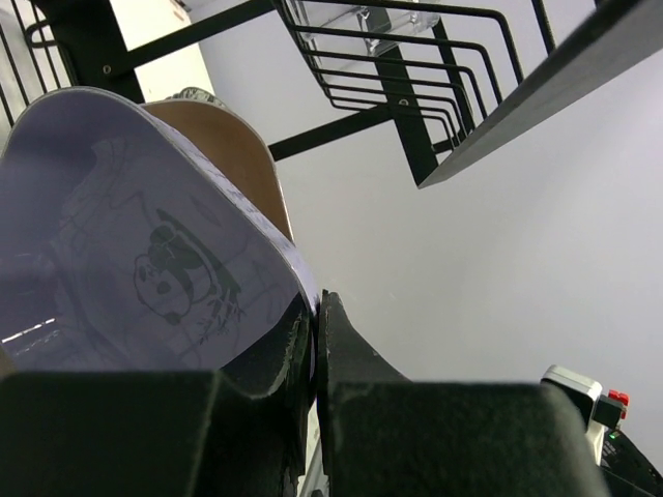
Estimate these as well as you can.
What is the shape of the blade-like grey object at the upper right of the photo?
Long and tapering to a point
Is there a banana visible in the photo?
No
At what distance from the camera does point 633,257 appear? Answer in centimeters. Number only.
62.2
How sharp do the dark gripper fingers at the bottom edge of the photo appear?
The dark gripper fingers appear somewhat blurred along the bottom edge.
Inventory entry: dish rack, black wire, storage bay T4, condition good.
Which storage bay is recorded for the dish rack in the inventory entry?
The dish rack is recorded in storage bay T4.
how far is it point 611,318 to the purple plate at pixel 155,238
Answer in centimeters. Number only.
70.2
